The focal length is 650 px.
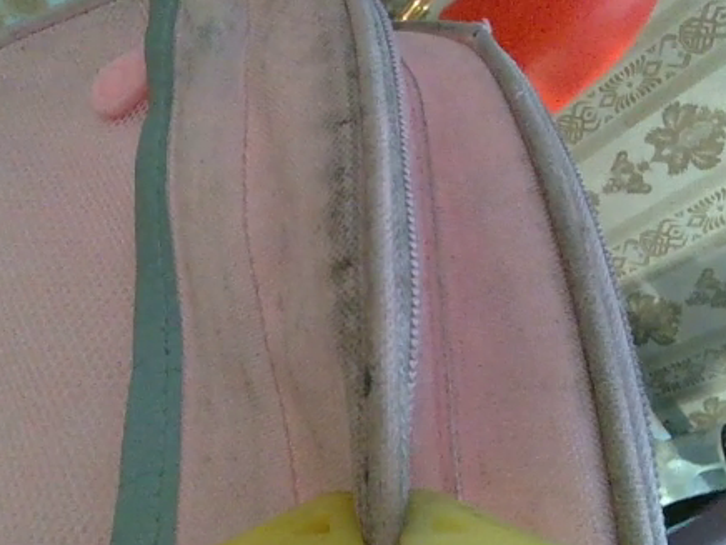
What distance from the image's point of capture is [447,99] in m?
0.139

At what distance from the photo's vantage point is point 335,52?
13.3 cm

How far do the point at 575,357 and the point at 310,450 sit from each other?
0.049 metres

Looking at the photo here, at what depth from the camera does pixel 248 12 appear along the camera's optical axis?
0.529 feet

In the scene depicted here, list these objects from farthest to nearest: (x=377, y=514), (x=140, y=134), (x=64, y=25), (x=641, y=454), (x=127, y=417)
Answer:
(x=64, y=25)
(x=140, y=134)
(x=127, y=417)
(x=641, y=454)
(x=377, y=514)

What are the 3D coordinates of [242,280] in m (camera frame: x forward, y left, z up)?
(0.136, 0.025, -0.002)

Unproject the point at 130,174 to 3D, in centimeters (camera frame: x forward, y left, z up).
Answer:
(17.5, 6.2, 2.6)

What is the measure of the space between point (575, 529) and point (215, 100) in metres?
0.122

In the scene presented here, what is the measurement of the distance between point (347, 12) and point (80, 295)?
96mm

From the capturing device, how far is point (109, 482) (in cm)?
14.2

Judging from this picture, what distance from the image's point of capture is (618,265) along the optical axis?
663mm

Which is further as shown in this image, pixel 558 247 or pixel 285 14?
pixel 285 14

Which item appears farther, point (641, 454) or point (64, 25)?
point (64, 25)

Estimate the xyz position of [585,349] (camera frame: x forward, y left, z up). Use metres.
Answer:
(0.112, -0.039, -0.013)

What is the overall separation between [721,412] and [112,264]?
2.249 ft

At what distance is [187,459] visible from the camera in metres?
0.128

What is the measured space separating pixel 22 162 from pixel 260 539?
0.160 m

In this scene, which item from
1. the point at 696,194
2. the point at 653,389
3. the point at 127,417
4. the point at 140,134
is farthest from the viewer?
the point at 653,389

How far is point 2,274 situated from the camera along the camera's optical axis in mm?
178

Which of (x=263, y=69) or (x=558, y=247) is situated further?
(x=263, y=69)

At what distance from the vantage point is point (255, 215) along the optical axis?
138 mm

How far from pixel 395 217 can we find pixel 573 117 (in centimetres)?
57.6

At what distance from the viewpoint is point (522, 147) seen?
13.1cm
